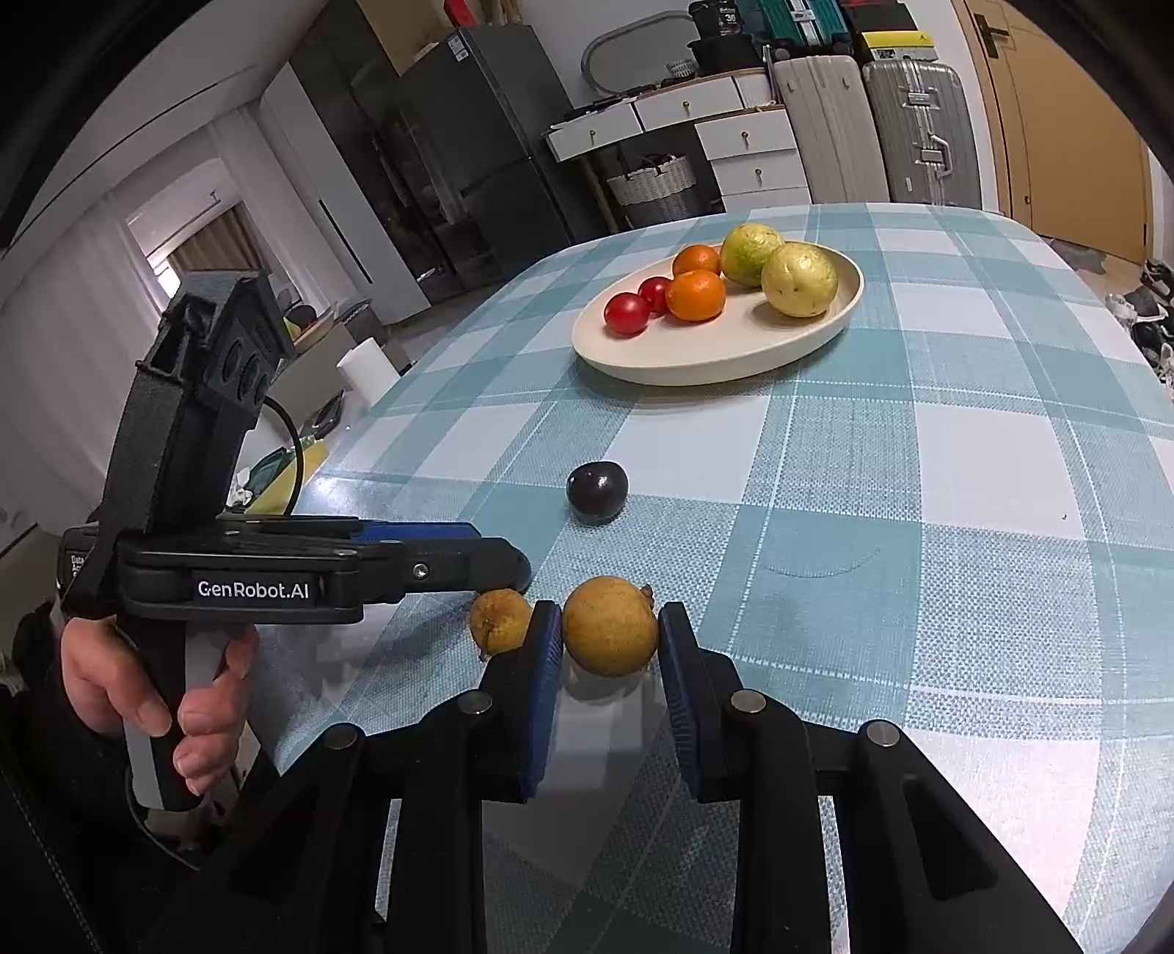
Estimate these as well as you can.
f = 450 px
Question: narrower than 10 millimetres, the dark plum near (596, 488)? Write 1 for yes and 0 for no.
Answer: 0

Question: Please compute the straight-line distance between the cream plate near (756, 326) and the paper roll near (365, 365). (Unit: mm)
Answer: That's roughly 603 millimetres.

